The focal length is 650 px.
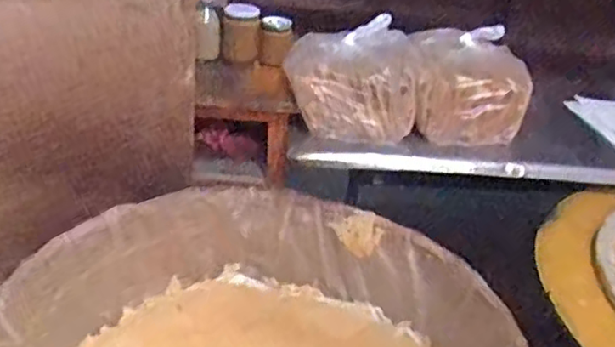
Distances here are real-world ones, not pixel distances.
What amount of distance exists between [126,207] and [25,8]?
1.222 ft

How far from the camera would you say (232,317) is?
117.8 cm

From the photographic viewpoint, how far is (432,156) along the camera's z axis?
121.0 cm

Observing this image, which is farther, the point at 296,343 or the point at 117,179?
the point at 117,179

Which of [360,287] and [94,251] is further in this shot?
[360,287]

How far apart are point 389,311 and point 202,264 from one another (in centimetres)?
36.5

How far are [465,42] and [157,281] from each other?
0.747 meters

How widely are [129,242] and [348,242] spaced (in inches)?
15.91

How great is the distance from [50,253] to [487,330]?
0.707 m

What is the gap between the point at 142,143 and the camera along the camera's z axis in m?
1.214

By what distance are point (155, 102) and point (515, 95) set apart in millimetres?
653

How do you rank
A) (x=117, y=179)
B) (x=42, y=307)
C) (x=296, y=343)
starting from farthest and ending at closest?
(x=117, y=179) → (x=296, y=343) → (x=42, y=307)

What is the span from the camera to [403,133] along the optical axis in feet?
3.970

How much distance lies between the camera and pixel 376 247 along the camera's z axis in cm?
122.5

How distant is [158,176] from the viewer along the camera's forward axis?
1248 millimetres

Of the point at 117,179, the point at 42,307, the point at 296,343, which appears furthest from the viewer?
the point at 117,179

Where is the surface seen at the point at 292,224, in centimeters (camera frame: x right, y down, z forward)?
(-2.9, 10.0, 128.7)

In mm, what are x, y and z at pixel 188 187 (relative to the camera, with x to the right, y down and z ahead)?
(-228, 27, 1254)

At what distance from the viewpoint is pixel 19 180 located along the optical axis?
123.3 centimetres

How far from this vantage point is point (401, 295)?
1.213 meters

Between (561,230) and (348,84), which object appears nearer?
(561,230)

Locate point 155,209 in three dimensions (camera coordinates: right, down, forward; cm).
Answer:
(-27.8, 6.6, 120.4)

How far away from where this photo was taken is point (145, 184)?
1.256 m
